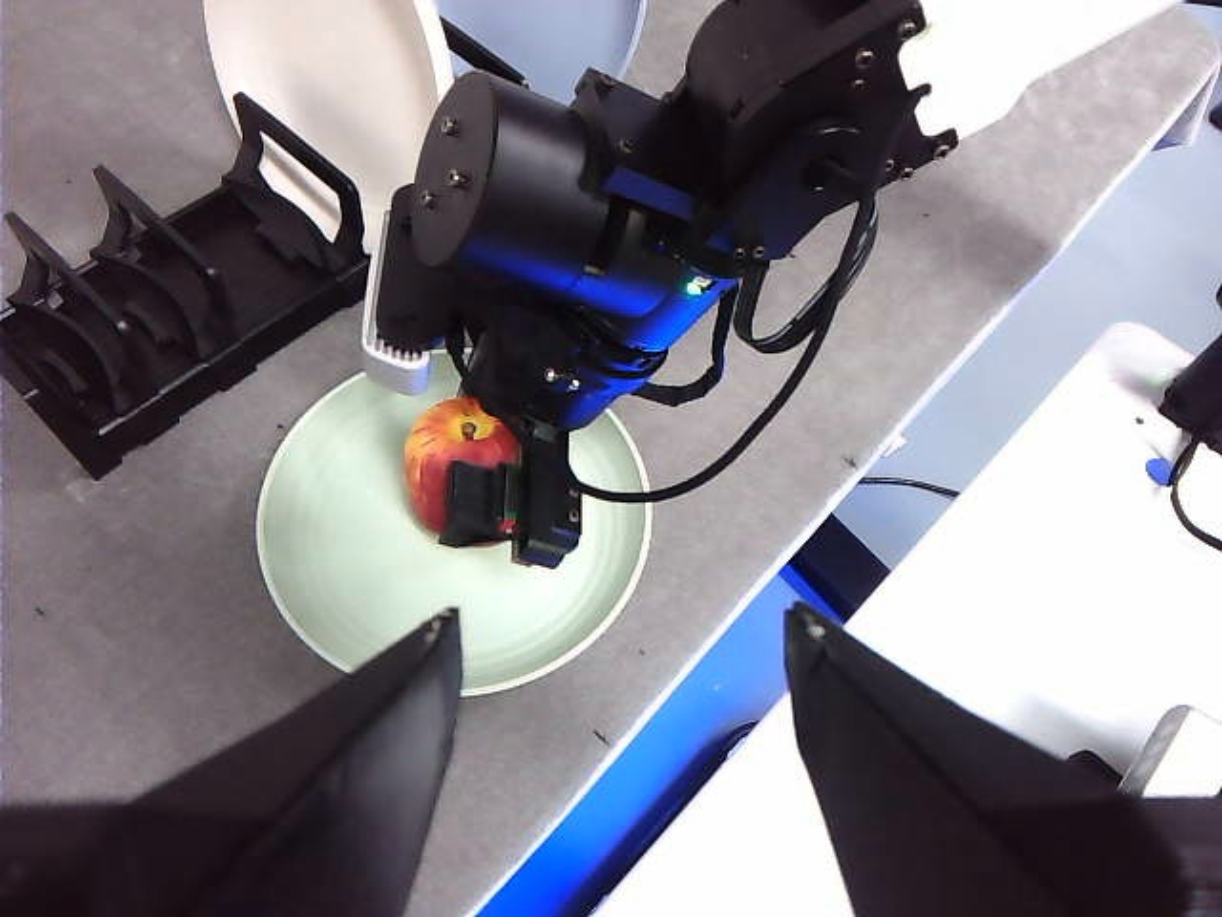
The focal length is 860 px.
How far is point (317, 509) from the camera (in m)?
0.459
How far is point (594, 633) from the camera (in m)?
0.433
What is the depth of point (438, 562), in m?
0.456
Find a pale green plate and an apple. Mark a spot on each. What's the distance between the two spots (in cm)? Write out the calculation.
Pale green plate: pixel (354, 572), depth ≈ 45.1 cm
Apple: pixel (455, 430), depth ≈ 43.1 cm
Difference across the image ≈ 9.2 cm
Depth difference = 45.1 - 43.1 = 2.0 cm
Distance = √(difference across the image² + depth difference²) = √(9.2² + 2.0²) = 9.4 cm
